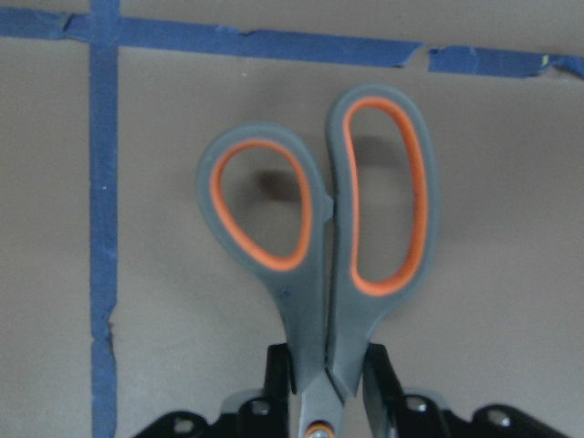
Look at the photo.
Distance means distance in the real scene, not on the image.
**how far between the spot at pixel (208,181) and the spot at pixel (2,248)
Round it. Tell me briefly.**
About 8 cm apart.

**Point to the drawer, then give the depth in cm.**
I can't find the drawer in this picture.

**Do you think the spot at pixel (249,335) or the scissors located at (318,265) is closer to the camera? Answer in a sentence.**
The scissors located at (318,265) are nearer the lens.

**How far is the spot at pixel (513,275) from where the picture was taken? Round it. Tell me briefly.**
Looks like 18 cm.

